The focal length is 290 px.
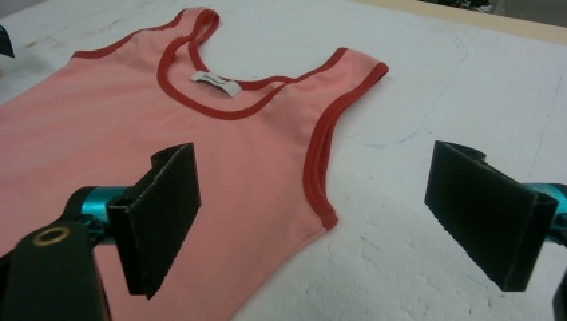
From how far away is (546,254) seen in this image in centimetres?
15.1

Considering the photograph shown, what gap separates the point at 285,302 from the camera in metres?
0.149

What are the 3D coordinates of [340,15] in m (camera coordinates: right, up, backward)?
(0.067, 0.169, -0.337)

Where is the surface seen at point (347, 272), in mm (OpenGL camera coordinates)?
(34, -60, -156)

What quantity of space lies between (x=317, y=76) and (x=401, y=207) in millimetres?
127

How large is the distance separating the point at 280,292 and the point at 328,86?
0.536 feet

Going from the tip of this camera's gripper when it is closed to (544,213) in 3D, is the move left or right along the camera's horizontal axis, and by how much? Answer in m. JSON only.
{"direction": "right", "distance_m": 0.050}

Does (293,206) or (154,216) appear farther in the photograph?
(293,206)

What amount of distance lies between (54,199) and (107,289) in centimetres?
9.2

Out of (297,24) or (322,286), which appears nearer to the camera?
(322,286)

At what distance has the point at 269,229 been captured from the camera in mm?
172

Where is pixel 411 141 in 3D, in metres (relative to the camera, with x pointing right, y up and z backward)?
(0.092, 0.014, -0.208)

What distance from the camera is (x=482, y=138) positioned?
203mm

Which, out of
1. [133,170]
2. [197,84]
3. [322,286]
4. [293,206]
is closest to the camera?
[322,286]

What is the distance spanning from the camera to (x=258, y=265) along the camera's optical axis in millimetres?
161

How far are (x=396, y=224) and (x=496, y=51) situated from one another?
0.692ft

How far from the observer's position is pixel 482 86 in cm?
23.7

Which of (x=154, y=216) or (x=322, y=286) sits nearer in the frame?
(x=154, y=216)

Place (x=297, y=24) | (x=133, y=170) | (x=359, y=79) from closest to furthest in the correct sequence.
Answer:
(x=133, y=170)
(x=359, y=79)
(x=297, y=24)

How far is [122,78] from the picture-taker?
0.300m

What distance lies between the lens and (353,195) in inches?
7.27

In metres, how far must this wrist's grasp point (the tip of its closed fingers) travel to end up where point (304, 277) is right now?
0.072

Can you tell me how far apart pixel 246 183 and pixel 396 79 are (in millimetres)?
162

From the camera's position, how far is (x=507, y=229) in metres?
0.071

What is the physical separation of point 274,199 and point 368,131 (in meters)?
0.090

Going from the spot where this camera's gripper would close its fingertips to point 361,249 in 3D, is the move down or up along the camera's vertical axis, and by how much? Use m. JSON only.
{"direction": "down", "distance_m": 0.044}

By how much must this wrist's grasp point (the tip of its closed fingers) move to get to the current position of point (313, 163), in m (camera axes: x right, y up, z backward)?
(0.011, 0.004, -0.078)
